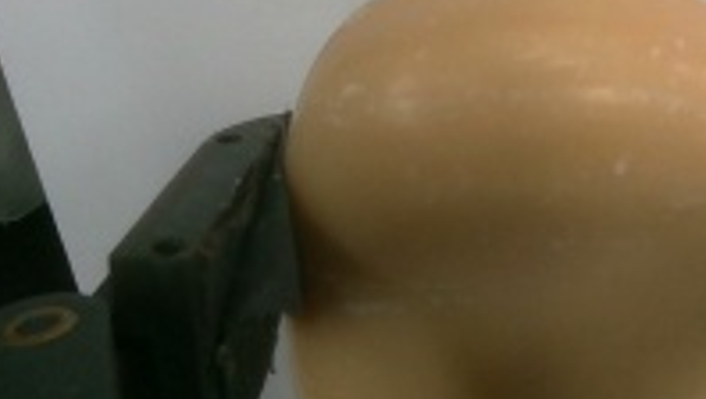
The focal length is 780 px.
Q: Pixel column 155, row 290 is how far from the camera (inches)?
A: Approximately 2.8in
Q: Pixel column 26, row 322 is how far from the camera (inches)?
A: Approximately 2.8in
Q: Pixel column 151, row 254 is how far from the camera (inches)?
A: Approximately 2.8in
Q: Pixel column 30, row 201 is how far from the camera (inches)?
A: Approximately 10.4in
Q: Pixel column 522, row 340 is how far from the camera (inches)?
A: Approximately 3.4in
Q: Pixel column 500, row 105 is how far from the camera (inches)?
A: Approximately 3.0in
